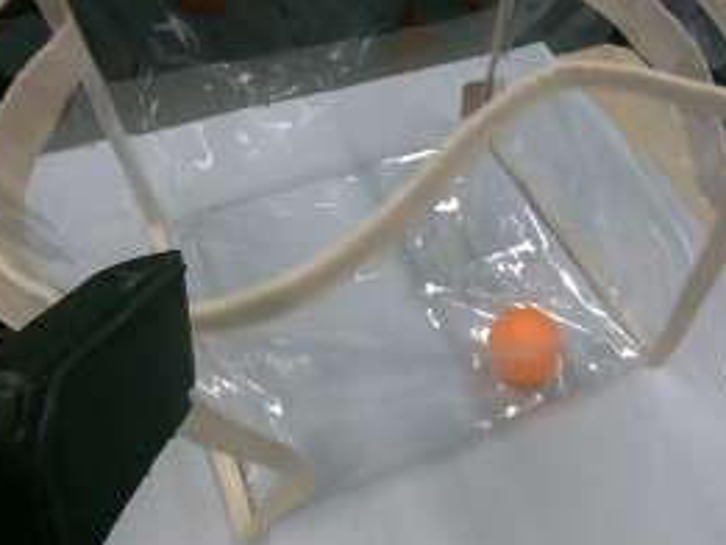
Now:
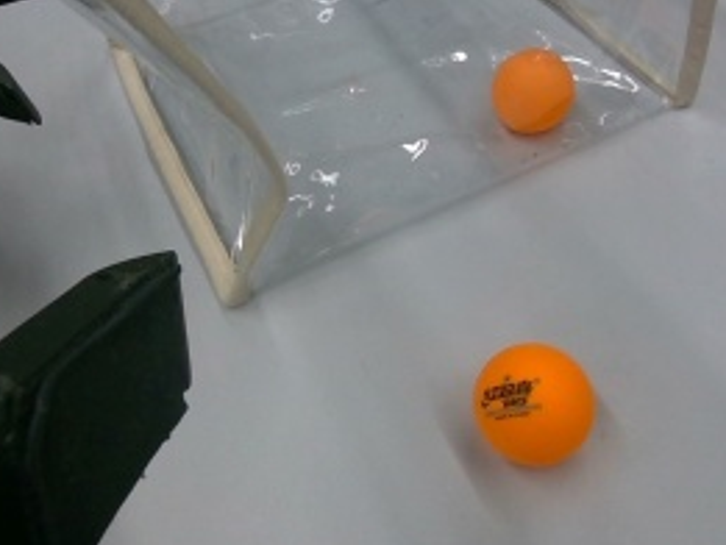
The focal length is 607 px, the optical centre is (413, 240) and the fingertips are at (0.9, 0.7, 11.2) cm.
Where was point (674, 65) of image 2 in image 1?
[657, 322]
